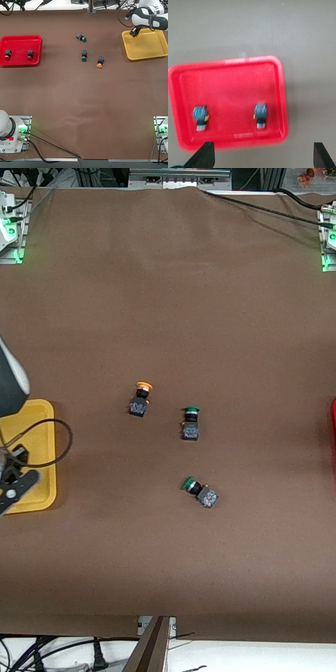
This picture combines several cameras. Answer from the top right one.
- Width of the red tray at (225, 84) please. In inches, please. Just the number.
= 13.0
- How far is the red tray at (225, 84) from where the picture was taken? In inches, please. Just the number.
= 19.9
